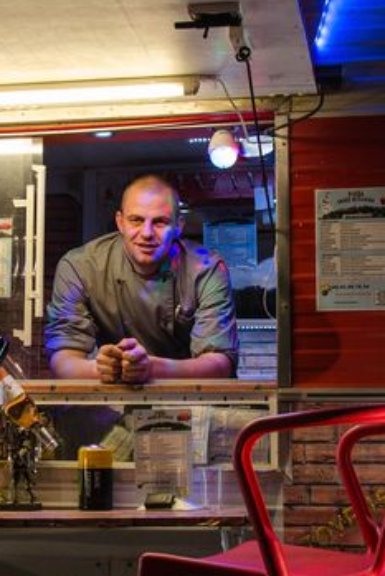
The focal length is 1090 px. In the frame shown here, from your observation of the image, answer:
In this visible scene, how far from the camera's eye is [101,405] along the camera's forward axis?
15.6 ft

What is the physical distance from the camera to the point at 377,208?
455cm

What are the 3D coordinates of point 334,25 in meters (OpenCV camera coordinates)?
(0.59, -1.09, 4.56)

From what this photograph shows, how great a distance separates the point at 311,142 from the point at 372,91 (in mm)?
326

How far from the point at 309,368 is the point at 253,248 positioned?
2.30 m

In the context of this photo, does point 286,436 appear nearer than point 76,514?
No

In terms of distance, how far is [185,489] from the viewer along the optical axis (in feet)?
14.3

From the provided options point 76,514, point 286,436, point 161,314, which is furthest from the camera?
point 161,314

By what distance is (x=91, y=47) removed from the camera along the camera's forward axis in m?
4.31

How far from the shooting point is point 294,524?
4.34m

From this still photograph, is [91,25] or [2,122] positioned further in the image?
[2,122]

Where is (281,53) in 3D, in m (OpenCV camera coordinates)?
(0.35, -0.91, 4.26)

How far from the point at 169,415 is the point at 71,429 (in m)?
0.61

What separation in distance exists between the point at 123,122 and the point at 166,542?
1.88m

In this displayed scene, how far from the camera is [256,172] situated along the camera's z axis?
6.26m

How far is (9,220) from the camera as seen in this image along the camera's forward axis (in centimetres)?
525

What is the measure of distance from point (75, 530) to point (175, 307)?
2024 millimetres

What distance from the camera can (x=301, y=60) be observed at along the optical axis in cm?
433

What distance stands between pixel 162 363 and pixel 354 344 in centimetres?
111

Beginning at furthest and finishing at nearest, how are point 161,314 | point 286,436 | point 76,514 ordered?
point 161,314 → point 286,436 → point 76,514

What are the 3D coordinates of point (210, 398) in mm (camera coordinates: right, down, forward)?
(77, 469, 4631)

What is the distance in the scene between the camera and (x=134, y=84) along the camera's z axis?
4.71 meters

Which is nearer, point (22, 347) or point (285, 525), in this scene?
point (285, 525)
